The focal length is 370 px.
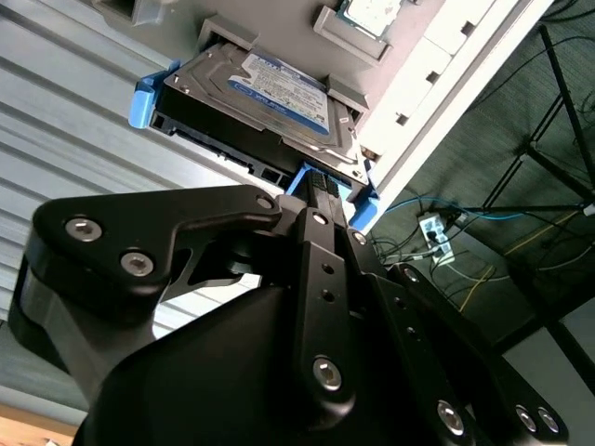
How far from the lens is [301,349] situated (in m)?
0.066

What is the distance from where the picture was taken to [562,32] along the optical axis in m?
0.996

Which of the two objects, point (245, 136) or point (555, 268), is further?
point (555, 268)

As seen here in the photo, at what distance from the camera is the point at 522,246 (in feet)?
4.404

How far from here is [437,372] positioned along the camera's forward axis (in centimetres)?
7.5

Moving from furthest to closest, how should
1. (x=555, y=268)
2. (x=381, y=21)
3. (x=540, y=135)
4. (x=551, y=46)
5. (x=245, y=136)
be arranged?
(x=555, y=268)
(x=540, y=135)
(x=551, y=46)
(x=381, y=21)
(x=245, y=136)

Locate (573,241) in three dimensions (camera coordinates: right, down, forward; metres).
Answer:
(1.008, 0.072, 1.323)

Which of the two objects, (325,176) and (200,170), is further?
(200,170)

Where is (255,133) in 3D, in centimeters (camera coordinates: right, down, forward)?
(-1.8, -3.9, 16.2)

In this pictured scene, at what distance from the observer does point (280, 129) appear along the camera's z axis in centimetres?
16.9

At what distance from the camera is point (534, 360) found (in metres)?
1.488

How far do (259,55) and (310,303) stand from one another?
222mm

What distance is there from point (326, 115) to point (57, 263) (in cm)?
18.1

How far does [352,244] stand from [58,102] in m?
0.316

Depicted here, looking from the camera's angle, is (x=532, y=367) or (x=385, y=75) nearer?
(x=385, y=75)

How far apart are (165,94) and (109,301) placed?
112 mm

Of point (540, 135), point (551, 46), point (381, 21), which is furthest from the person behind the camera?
point (540, 135)

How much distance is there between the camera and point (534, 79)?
1.063 meters

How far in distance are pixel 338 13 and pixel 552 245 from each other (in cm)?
143.4

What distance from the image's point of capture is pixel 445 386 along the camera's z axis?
7.3 cm

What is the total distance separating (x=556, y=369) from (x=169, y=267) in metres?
1.754

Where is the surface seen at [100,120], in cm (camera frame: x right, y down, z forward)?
(-17.2, -8.9, 32.1)

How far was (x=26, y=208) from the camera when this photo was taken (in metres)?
0.374
